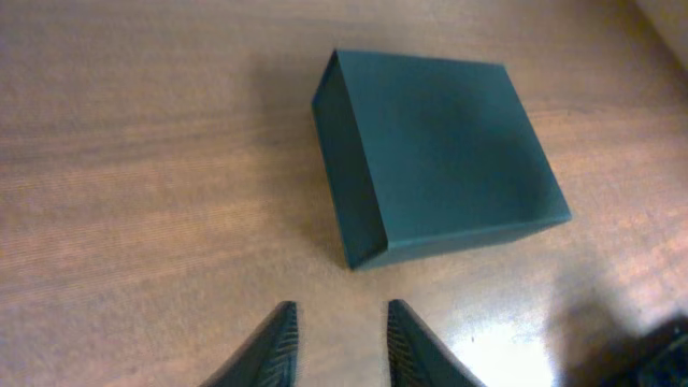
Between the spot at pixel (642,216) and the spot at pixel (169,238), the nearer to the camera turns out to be the spot at pixel (169,238).
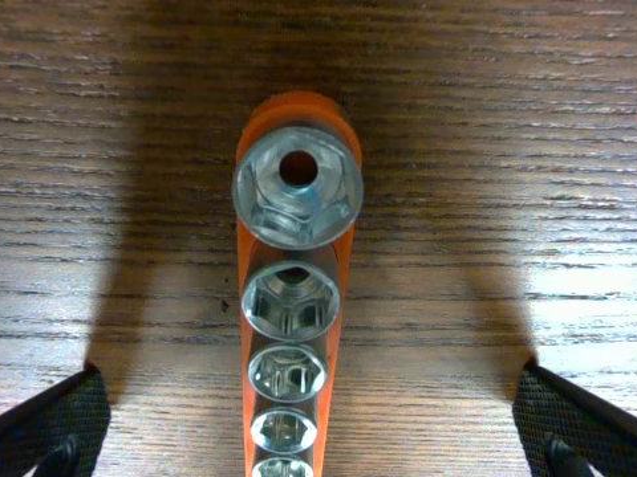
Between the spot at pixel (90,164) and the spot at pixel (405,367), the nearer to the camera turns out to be the spot at pixel (90,164).
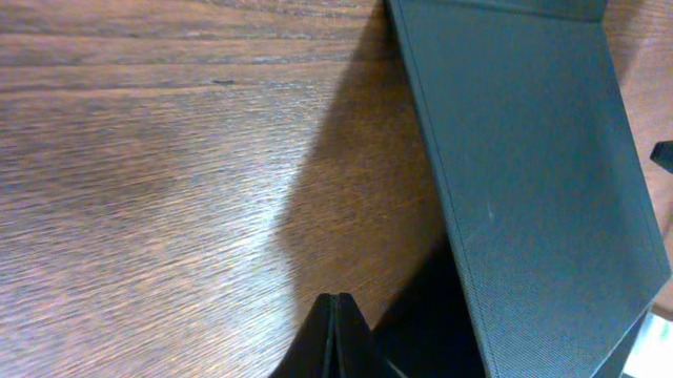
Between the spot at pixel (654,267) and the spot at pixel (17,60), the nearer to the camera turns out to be the spot at pixel (17,60).
